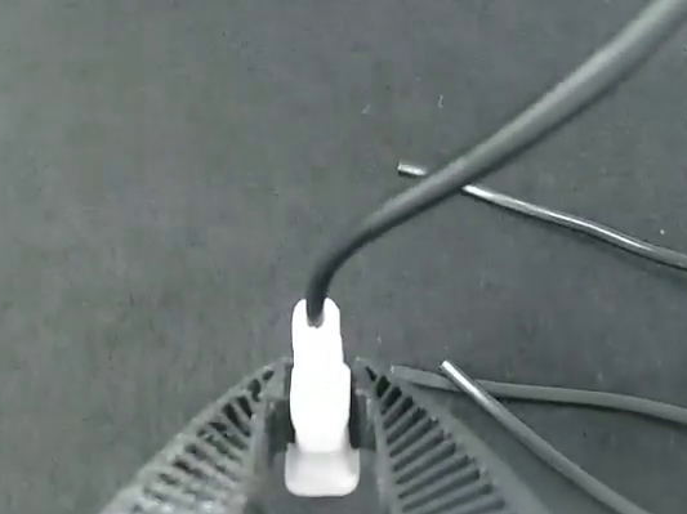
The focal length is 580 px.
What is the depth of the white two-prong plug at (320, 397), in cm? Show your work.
Real size ~ 1.3 cm
Edge pixels: (290, 397), (351, 397)
Size in pixels = 351 - 290 = 61 px
Distance from the camera = focal length * real size / size in pixels = 580 * 1.3 / 61 = 12.4 cm
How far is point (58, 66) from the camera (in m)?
0.289
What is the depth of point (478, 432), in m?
0.191
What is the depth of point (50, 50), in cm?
29.5
